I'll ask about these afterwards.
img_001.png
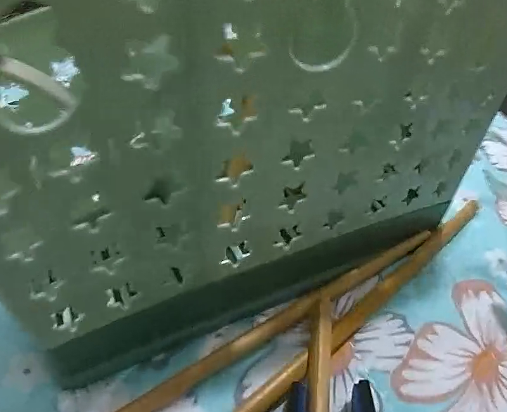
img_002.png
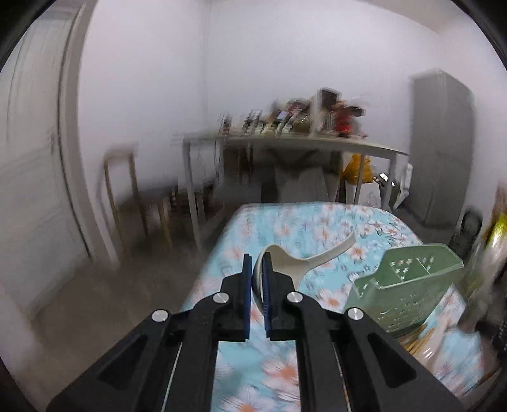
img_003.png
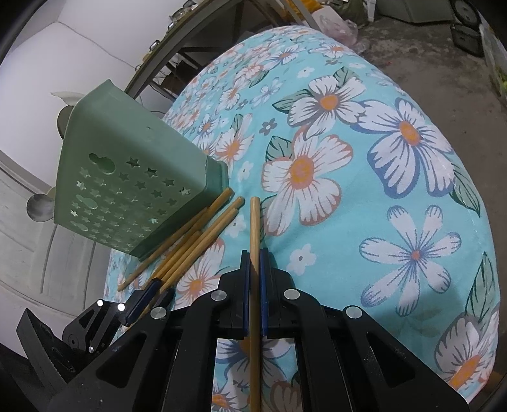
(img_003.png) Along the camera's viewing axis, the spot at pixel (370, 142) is 9.2 centimeters out.
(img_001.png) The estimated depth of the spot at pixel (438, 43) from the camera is 9.1 centimeters.
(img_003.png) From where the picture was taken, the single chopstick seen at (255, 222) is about 11.9 centimeters away.
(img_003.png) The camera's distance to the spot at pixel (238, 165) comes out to 16.6 centimeters.
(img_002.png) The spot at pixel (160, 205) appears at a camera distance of 95.9 centimeters.
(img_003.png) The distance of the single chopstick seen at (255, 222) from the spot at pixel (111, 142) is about 11.0 centimeters.
